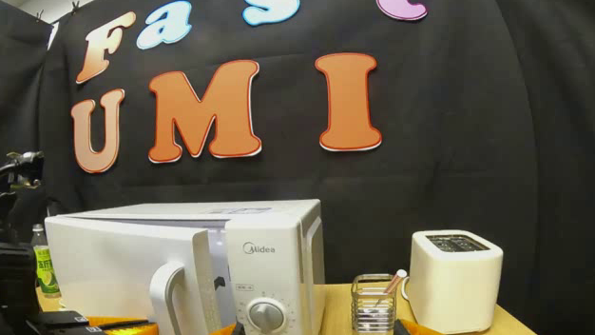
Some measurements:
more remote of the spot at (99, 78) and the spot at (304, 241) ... The spot at (99, 78)
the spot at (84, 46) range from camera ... 36 in
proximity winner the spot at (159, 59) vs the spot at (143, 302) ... The spot at (143, 302)
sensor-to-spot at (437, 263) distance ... 14 in
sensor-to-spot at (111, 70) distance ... 34 in
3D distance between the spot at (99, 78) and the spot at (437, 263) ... 46 in
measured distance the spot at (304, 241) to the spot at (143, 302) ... 8 in
